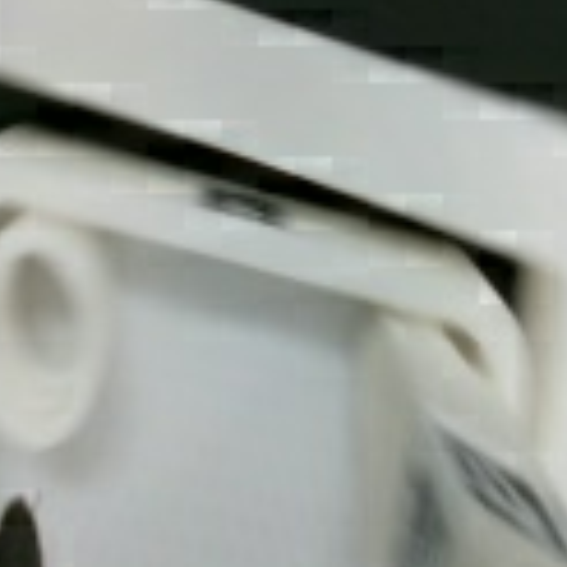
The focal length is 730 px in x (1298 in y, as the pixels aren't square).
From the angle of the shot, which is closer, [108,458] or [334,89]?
[334,89]

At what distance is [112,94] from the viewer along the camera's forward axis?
182 millimetres

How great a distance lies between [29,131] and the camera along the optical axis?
0.203 m

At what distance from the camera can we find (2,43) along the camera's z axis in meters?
0.183

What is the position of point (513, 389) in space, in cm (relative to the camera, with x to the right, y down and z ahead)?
(6.0, 1.6, 19.1)

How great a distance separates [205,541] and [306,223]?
6.8 cm

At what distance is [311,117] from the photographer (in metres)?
0.182

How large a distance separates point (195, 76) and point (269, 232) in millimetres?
29

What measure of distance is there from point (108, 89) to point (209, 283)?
4.6cm

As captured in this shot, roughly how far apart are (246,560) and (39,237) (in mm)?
82

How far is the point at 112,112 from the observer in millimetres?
184

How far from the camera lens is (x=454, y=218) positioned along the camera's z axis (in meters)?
0.187

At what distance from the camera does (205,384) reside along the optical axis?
0.707 ft

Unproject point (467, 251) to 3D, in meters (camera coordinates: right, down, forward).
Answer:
(0.050, -0.005, 0.195)

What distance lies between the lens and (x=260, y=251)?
0.615 ft

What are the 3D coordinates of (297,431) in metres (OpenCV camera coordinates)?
(0.004, 0.024, 0.218)

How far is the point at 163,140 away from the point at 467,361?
0.087 m

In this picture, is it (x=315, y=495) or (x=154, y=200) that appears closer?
(x=154, y=200)

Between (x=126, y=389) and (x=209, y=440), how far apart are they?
2.6cm

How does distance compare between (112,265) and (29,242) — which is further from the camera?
(112,265)

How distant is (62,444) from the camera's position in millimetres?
217
